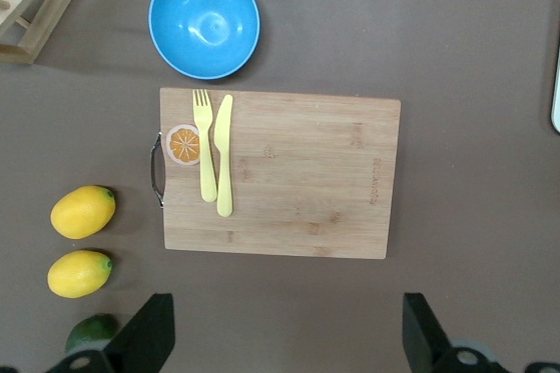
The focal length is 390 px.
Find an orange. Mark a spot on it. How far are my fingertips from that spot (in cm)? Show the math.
Where the fingertips would meet: pixel (289, 301), depth ≈ 16.4 cm
Orange: pixel (182, 140), depth ≈ 53.7 cm
Forward = object depth − fingertip depth = 53.7 − 16.4 = 37.3 cm
Right of the fingertips ≈ -17.1 cm
Down from the fingertips ≈ -8.3 cm
Straight-line distance = √(forward² + right² + down²) = √(37.3² + (-17.1)² + (-8.3)²) = 41.9 cm
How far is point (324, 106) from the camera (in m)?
0.53
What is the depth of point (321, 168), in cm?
55.1
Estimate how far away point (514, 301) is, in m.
0.61
